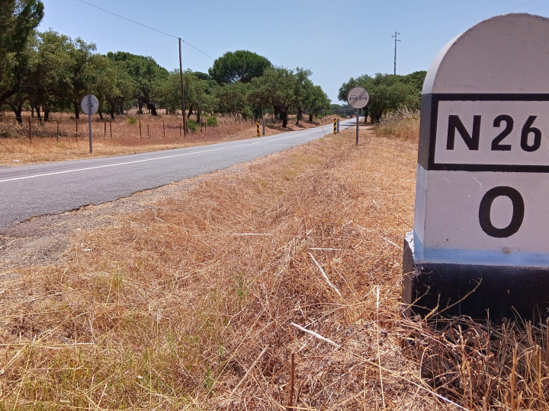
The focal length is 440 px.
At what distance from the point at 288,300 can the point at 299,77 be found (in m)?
62.7

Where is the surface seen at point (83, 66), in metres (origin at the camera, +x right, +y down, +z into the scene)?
(-12.89, -9.39, 29.97)

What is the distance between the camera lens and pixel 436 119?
1.95 metres

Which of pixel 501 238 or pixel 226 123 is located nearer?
pixel 501 238

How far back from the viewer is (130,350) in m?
2.27

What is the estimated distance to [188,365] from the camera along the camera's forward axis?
2133 millimetres

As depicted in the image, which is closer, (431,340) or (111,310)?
(431,340)

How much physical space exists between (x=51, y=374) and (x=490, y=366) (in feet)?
6.29

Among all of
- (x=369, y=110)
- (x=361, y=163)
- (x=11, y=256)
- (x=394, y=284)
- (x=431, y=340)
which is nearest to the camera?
(x=431, y=340)

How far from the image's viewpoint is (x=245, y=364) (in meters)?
2.08

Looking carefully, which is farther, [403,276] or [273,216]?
[273,216]

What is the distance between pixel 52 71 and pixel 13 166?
1811 cm

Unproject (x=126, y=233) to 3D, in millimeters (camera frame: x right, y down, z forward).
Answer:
(-1545, 291, 4650)

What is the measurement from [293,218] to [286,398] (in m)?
2.91

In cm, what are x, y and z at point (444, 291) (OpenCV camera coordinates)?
(77, 39, 199)

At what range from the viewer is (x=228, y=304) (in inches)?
110

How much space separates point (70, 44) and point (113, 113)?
3736 cm

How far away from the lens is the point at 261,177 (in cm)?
962

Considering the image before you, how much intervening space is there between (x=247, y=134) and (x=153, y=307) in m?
38.0

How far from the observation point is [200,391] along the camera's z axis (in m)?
1.97

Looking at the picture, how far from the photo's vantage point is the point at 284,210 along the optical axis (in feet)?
17.9

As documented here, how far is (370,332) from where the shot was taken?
2.08m

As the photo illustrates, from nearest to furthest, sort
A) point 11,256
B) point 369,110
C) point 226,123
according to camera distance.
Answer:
point 11,256 < point 226,123 < point 369,110
